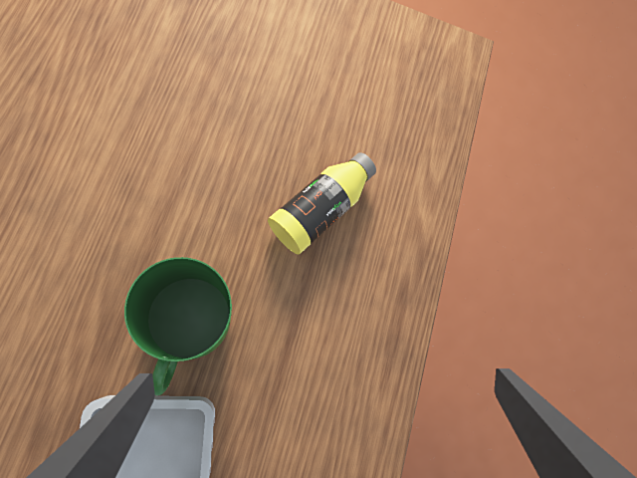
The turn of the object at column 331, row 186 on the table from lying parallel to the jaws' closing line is 43 degrees.
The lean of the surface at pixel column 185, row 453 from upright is 90 degrees.
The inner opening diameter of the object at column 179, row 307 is 79 millimeters.
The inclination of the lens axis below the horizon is 73 degrees.
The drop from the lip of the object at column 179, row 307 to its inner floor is 103 millimeters.
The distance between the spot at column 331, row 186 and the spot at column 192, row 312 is 189 millimeters.
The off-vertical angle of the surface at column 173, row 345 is 90 degrees.
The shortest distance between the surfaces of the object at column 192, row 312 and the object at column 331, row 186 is 82 millimeters.
